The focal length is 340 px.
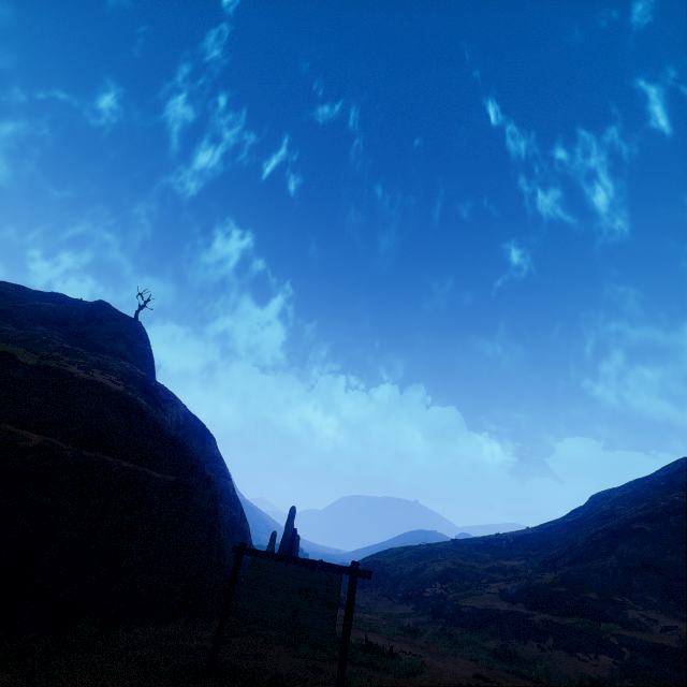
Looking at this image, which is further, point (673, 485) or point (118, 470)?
point (673, 485)

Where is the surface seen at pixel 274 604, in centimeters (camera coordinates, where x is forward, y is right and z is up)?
(710, -143, -540)

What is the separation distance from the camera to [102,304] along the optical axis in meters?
35.7

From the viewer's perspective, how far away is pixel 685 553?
1895 cm

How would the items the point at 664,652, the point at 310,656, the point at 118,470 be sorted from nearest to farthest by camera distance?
the point at 310,656, the point at 118,470, the point at 664,652

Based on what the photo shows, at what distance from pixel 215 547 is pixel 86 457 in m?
5.89

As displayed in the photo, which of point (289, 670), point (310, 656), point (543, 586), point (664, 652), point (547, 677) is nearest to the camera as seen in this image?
point (289, 670)

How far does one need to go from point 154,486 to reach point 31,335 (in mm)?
16436

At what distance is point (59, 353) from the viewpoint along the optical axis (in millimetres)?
19672

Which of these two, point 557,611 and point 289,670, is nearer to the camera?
point 289,670

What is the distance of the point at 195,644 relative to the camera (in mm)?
7871

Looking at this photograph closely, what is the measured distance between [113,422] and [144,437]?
1340mm

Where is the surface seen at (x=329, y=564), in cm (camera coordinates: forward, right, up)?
(708, -30, -455)

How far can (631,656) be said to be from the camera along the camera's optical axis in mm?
13203

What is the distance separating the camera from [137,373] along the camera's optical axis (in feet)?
87.5

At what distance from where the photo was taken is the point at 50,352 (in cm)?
1902

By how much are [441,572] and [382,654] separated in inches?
900

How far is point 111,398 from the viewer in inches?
545

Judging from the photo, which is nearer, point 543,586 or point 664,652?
point 664,652

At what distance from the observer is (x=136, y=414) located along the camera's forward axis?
1435cm

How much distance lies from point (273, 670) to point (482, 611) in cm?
1742

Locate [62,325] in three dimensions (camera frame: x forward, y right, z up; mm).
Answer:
(30250, -24720, 1560)

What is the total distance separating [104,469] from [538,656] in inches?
729
